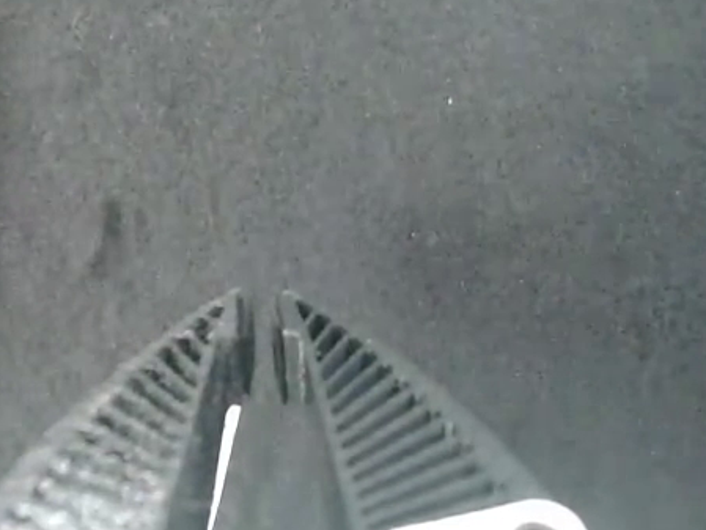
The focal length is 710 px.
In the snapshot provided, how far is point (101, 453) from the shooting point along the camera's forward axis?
0.09 m

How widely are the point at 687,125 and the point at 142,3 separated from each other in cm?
14.8

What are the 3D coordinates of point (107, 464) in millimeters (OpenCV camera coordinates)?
(-31, 26, 92)

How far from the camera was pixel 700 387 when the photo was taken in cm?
17.8

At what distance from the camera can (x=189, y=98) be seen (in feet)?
0.62

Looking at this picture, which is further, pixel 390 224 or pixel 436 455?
pixel 390 224

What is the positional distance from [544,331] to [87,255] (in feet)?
0.39

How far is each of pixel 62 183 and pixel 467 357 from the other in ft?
0.38

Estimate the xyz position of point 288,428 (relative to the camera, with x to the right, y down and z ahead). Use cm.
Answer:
(-1.6, 4.0, 17.7)

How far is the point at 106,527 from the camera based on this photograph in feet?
0.27

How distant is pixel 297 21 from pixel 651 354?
0.12 metres

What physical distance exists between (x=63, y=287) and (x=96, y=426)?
0.316ft

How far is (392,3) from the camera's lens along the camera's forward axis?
19.1 centimetres

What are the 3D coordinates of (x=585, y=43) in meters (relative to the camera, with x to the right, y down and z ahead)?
(0.061, -0.058, 0.188)

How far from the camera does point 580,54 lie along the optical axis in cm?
18.8

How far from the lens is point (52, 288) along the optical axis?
0.18 m

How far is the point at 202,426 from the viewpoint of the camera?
0.341 ft

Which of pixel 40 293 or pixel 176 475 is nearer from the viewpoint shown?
pixel 176 475

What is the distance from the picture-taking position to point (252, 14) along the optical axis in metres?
0.19

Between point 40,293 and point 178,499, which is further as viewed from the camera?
point 40,293

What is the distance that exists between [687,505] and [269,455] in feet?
0.32
